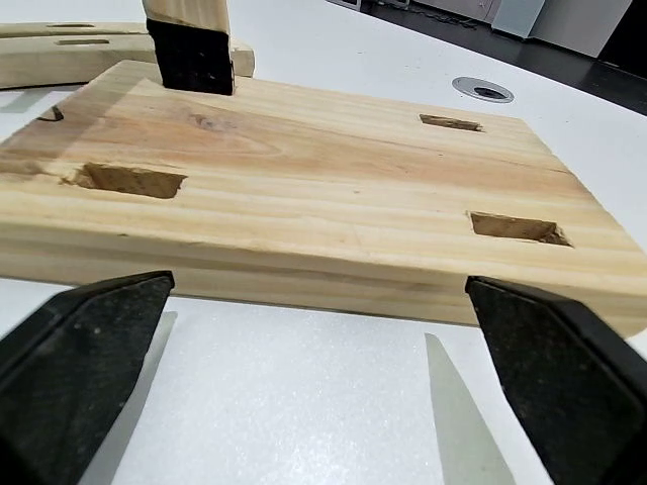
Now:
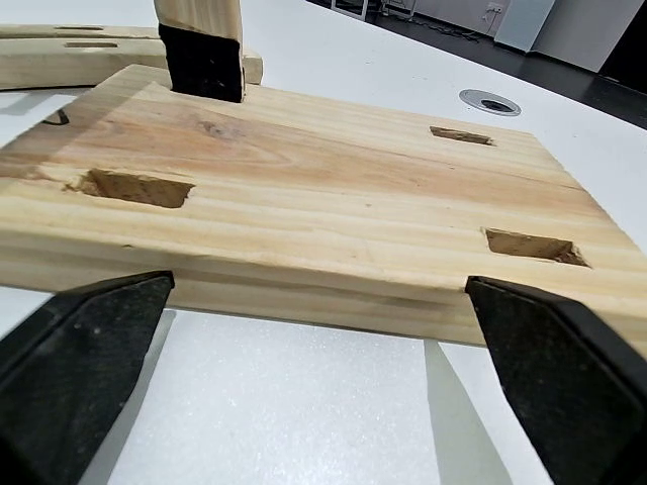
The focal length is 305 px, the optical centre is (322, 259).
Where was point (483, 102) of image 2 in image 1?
[476, 89]
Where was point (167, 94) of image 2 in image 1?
[158, 88]
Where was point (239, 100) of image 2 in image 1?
[230, 93]
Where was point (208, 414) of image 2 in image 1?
[211, 405]
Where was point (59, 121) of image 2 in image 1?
[53, 118]
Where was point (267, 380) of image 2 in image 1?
[267, 371]
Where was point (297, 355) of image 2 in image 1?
[297, 346]
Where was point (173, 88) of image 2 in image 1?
[163, 82]
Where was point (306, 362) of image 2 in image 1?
[306, 352]
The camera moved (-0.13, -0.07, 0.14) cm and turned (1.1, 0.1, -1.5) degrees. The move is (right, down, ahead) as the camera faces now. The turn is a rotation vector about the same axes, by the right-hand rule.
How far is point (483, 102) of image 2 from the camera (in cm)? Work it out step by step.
Match in image 1: (476, 89)
Lens distortion: small
Without the rotation = (476, 89) rotated by (-1.1, -0.1, 1.5) degrees = (478, 101)
Disparity in x = 478 - 483 = -5 px, too small to triangulate
Estimated depth ≈ 30.5 cm
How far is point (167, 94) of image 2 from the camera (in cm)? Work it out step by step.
Match in image 1: (158, 88)
Lens distortion: small
Without the rotation = (158, 88) rotated by (-1.1, -0.1, 1.5) degrees = (163, 91)
Disparity in x = 163 - 167 = -4 px, too small to triangulate
Estimated depth ≈ 15.9 cm
